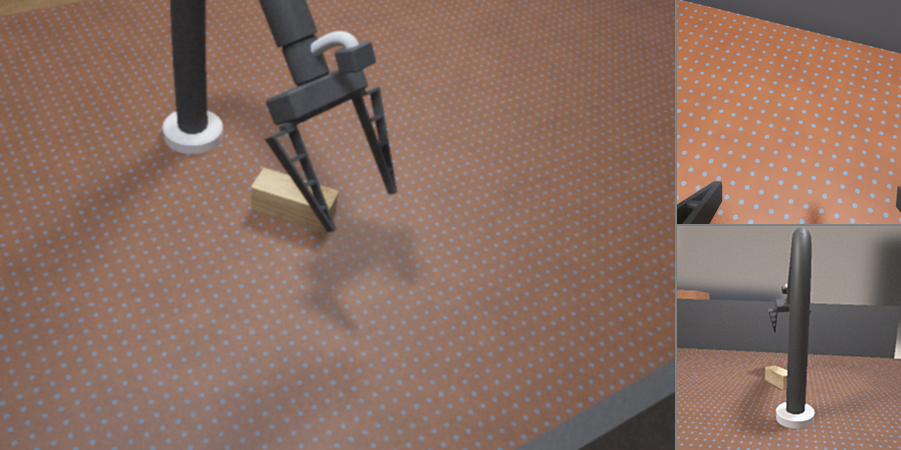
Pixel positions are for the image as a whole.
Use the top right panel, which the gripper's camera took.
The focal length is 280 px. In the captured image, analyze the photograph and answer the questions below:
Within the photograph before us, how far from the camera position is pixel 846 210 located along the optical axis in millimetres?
313

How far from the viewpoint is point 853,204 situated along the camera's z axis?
317mm

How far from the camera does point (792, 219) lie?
0.303m

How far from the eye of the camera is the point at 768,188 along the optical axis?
321mm

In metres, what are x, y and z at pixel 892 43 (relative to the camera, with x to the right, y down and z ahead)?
(0.168, -0.110, 0.466)

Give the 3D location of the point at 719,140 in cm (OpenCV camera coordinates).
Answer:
(-8.7, 3.6, 35.2)

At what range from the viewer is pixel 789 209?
0.309 m

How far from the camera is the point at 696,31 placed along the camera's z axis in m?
0.460

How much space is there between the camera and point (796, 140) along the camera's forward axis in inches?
14.11

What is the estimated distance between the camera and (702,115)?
1.220 feet

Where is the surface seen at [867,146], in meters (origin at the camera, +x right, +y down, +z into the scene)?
(0.101, 0.044, 0.361)

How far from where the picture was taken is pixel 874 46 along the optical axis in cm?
46.5
